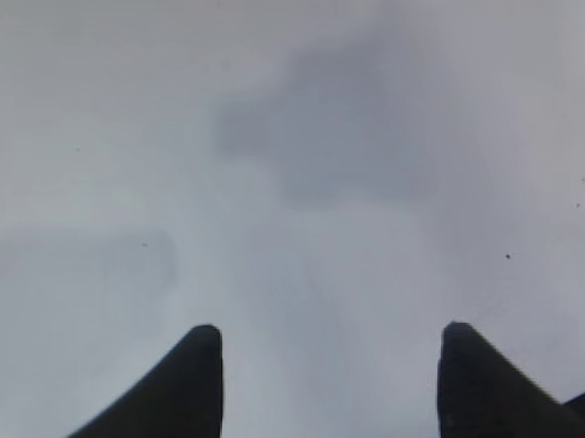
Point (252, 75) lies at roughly ten inches from the camera.
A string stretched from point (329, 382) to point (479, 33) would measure seven inches.
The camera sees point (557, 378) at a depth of ten inches.
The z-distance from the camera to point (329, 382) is ten inches.
